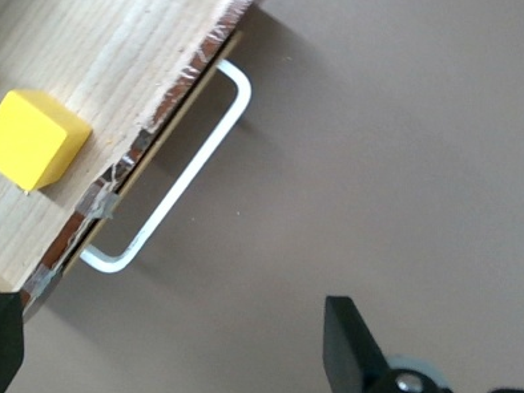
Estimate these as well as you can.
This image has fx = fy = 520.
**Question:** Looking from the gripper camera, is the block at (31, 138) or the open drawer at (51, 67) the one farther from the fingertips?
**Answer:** The open drawer.

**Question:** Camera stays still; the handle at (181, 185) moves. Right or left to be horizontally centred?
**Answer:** Right.

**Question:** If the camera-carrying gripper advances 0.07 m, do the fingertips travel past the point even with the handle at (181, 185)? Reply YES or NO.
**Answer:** NO.

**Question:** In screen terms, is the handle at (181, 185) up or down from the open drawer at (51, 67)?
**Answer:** Down.

